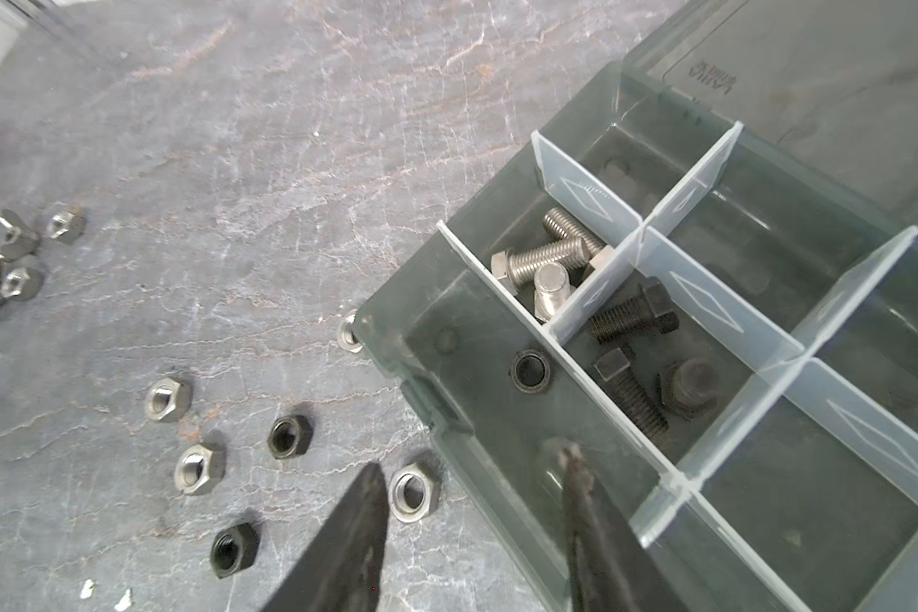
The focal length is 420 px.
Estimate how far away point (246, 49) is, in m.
0.407
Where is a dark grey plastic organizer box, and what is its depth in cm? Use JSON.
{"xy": [841, 233], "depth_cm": 18.8}
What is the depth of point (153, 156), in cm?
38.4
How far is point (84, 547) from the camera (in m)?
0.259
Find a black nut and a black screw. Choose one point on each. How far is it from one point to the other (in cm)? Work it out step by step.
Black nut: pixel (233, 548), depth: about 23.3 cm
Black screw: pixel (646, 311), depth: about 20.4 cm
Gap across the image: about 25.0 cm
Depth gap = 23.3 - 20.4 = 2.9 cm
Straight-line distance = sqrt(gap across the image^2 + depth gap^2) = sqrt(25.0^2 + 2.9^2) = 25.2 cm
